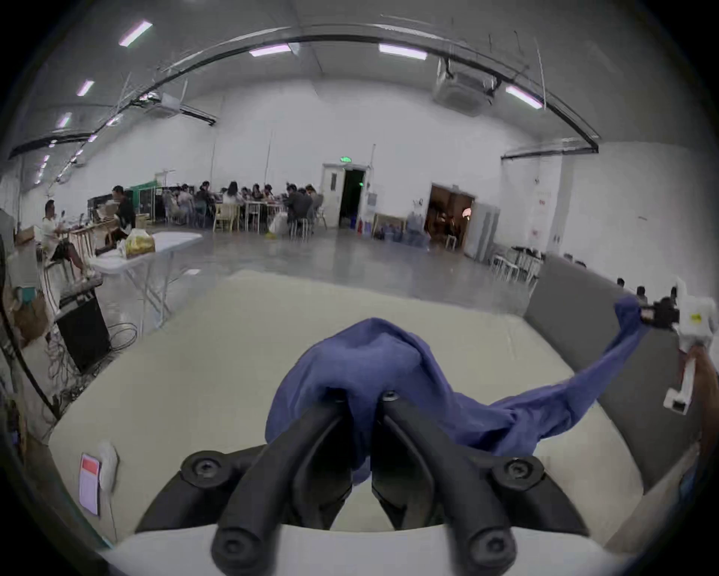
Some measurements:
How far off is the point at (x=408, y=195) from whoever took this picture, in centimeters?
That's 622.4 cm.
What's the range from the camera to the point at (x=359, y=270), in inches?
Roughly 130.2 in from the viewpoint.
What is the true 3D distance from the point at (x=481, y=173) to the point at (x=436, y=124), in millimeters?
Somewhere around 2193 mm.
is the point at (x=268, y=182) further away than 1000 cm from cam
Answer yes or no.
No.
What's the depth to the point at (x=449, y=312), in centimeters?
About 116.5 cm.
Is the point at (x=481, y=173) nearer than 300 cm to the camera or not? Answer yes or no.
No.
